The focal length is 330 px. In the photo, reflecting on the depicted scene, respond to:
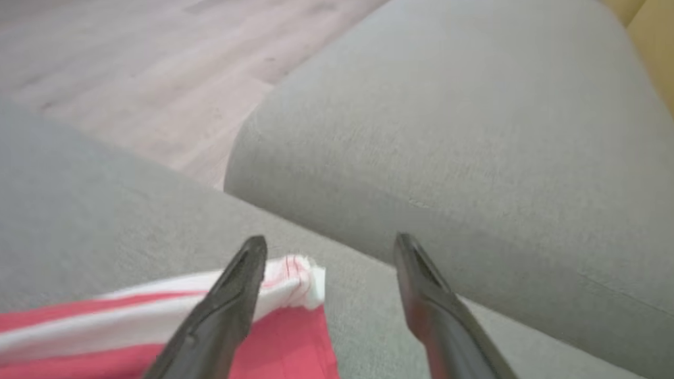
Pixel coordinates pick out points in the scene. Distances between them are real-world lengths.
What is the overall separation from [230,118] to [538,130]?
85.6 centimetres

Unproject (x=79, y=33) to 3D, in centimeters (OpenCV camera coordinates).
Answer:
(-112.1, -68.0, 139.7)

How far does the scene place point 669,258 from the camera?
0.298 m

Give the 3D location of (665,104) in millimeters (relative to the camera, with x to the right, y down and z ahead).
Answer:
(591, -153, 593)

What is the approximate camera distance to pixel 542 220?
309 mm

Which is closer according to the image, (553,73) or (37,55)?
(553,73)

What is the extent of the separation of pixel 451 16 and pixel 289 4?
1408mm

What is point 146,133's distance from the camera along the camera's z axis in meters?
0.918

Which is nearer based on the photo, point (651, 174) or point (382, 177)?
point (382, 177)

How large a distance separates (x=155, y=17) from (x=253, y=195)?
5.529 feet

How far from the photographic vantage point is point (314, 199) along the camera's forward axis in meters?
0.346

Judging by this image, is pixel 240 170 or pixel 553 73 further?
pixel 553 73

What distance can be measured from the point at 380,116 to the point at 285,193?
0.149 meters

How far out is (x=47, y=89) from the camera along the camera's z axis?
105.1 centimetres

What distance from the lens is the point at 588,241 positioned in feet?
0.976

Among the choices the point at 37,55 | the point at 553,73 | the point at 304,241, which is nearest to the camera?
the point at 304,241

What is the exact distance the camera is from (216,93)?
43.88 inches

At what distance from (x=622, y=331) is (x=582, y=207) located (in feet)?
0.384

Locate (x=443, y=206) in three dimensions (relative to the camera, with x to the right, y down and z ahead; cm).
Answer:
(10.4, 1.7, 31.9)

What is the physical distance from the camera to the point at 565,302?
0.286 metres

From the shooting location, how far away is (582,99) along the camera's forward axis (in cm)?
48.7

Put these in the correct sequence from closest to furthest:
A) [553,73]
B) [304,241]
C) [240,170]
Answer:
[304,241] → [240,170] → [553,73]

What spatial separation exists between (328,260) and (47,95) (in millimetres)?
1273
